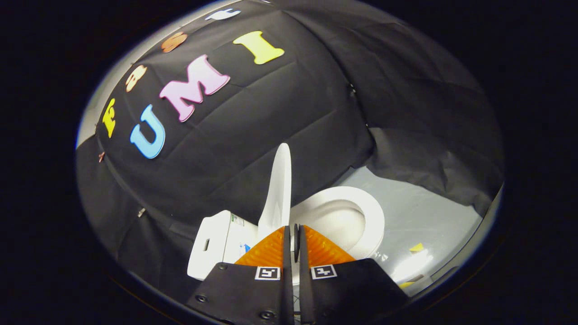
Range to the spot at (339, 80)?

71.6 centimetres

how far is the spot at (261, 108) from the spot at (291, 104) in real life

16.3 centimetres

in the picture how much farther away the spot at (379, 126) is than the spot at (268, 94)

12.0 centimetres

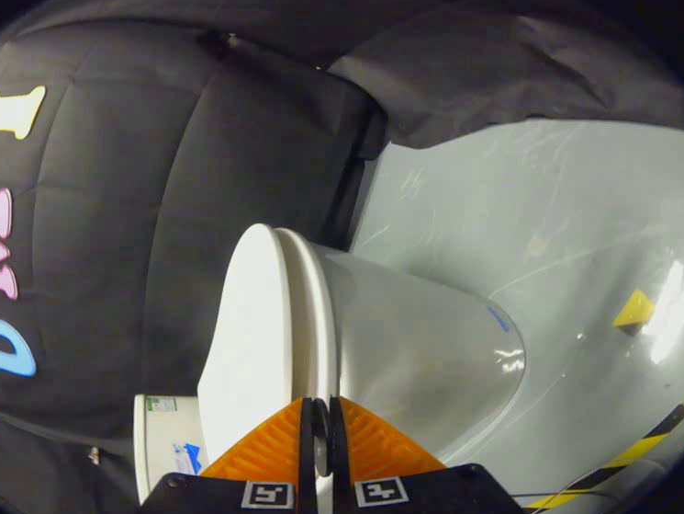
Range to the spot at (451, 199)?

46.3 centimetres

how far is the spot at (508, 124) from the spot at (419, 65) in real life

28.0 centimetres

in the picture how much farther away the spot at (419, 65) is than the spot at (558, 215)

20.4 centimetres

